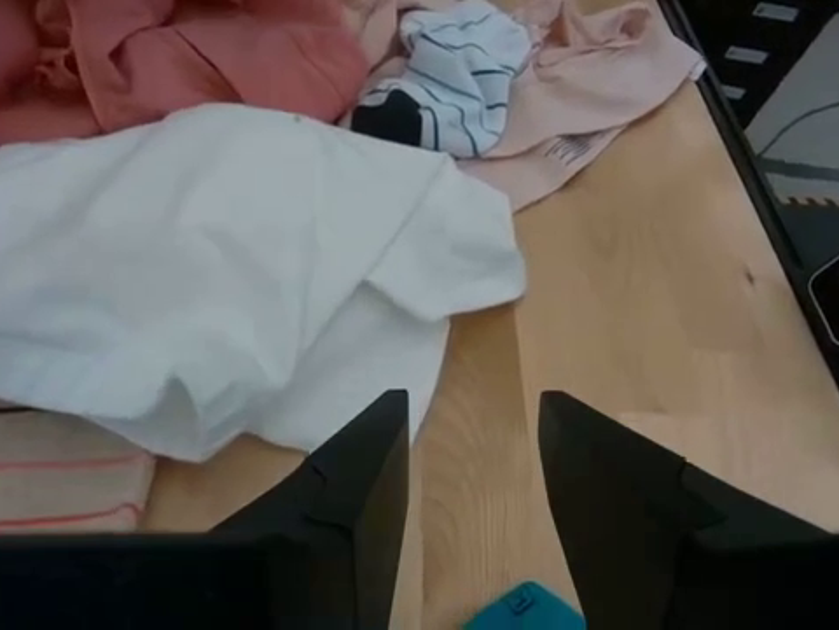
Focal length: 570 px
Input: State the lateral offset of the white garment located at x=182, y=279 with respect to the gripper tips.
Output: From here, 0.091 m to the left.
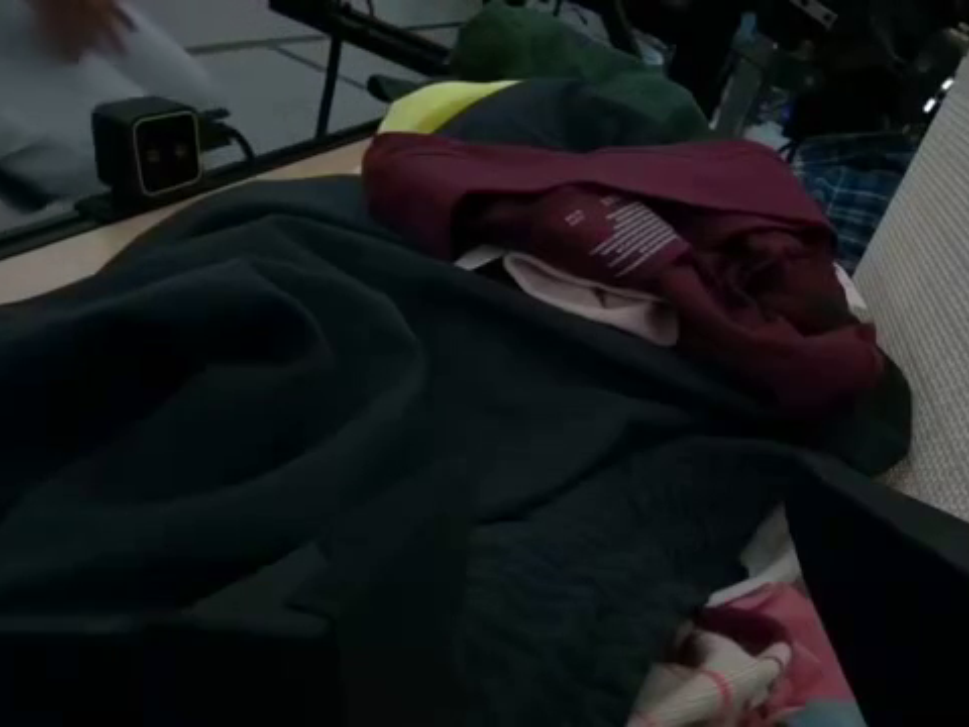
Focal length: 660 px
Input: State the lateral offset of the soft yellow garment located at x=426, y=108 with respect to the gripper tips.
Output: From here, 0.101 m to the left.
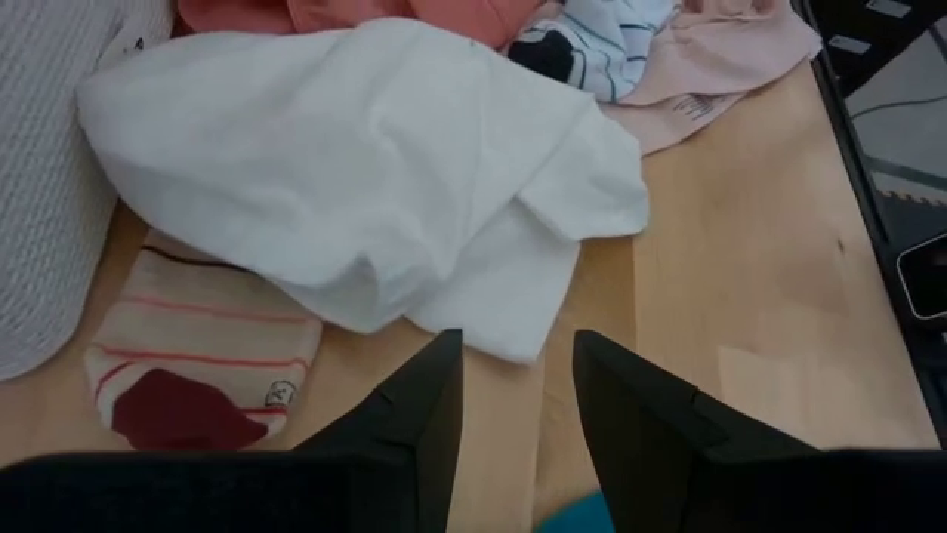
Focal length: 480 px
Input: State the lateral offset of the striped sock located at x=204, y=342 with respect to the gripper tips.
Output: From here, 0.111 m to the left.
